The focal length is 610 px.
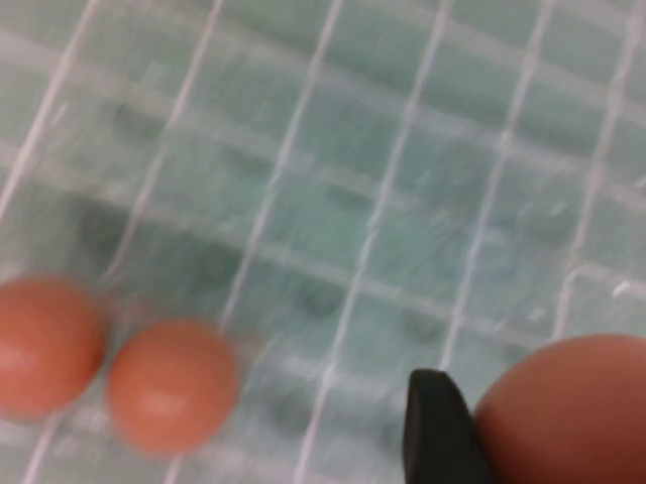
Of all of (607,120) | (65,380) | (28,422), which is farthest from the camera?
(607,120)

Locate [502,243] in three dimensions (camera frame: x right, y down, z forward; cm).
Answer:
(8.8, -0.6, 29.8)

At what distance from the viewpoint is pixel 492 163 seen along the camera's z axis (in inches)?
11.97

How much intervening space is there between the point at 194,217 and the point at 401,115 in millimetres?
111

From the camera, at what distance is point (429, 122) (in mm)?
300

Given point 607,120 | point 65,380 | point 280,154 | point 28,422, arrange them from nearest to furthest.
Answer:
point 65,380 < point 28,422 < point 280,154 < point 607,120

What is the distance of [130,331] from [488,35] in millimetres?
225

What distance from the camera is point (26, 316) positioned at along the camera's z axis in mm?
190

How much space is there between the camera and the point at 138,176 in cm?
26.5

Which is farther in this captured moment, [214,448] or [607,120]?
[607,120]

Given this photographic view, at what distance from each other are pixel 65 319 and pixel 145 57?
0.434 ft

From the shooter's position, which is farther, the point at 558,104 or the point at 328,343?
the point at 558,104

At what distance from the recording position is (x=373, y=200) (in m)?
0.287

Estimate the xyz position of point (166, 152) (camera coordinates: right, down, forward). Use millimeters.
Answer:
(-68, -45, 269)

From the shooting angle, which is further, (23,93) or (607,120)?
(607,120)

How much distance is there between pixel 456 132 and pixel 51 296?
0.655 feet

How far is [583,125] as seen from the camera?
31.9cm

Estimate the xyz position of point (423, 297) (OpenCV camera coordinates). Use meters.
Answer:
(0.048, 0.020, 0.284)

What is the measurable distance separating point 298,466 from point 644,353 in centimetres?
18.8

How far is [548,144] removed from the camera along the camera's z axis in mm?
313

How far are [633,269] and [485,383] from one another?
0.101m

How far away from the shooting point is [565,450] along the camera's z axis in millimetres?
84

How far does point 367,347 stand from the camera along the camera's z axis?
10.80 inches
